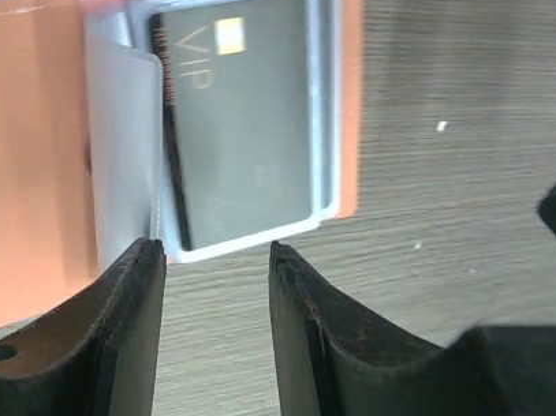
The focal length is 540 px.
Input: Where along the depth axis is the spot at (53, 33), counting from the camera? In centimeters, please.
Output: about 15.6cm
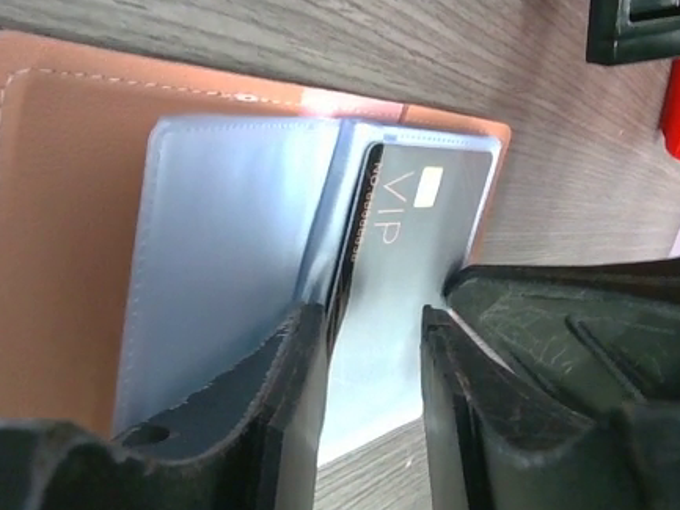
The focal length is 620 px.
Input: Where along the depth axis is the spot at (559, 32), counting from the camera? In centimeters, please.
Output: about 21.8cm
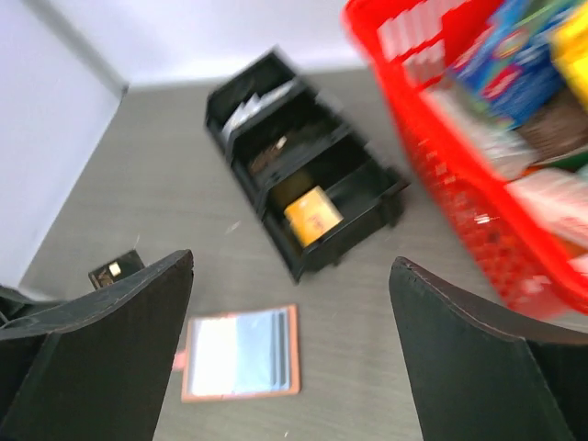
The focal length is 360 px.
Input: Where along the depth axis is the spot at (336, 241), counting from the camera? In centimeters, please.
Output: about 42.5cm
